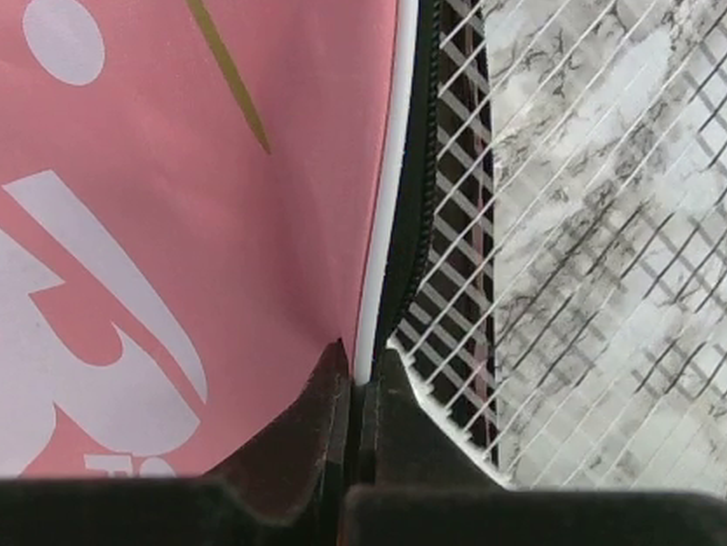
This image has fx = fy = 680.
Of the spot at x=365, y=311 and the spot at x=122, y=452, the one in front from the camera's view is the spot at x=365, y=311.
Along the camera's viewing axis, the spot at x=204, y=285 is 22.4 centimetres out.
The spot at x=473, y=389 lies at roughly 28.8 centimetres from the camera.
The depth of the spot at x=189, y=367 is 23.7 centimetres.
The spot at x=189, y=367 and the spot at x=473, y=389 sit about 11.9 centimetres from each other.
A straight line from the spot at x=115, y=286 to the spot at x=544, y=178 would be 17.2 centimetres long.
